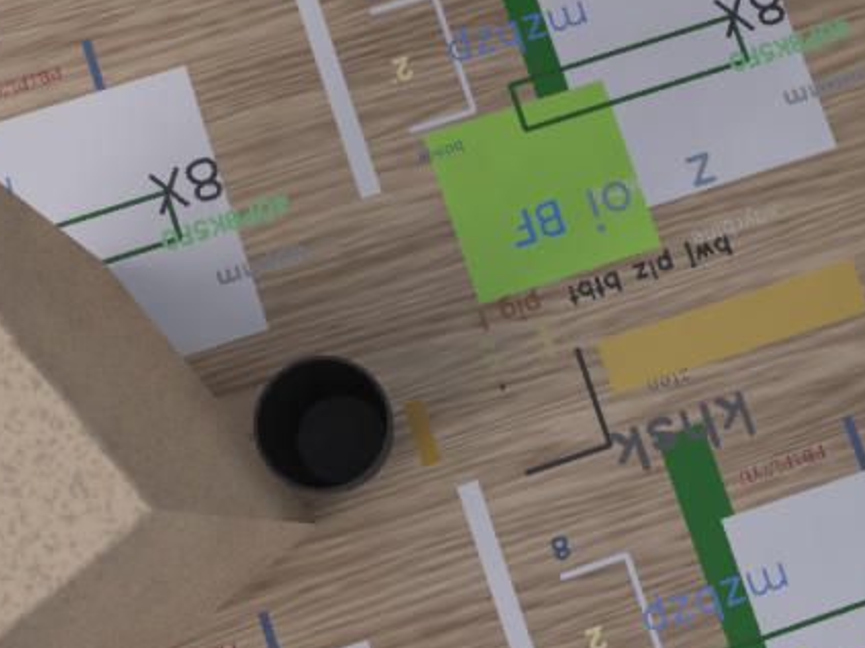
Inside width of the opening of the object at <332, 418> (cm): 4.3 cm
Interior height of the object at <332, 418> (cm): 6.1 cm
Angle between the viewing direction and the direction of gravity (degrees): 11 deg
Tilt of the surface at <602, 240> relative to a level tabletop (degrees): 0 deg
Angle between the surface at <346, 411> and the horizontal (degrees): 0 deg
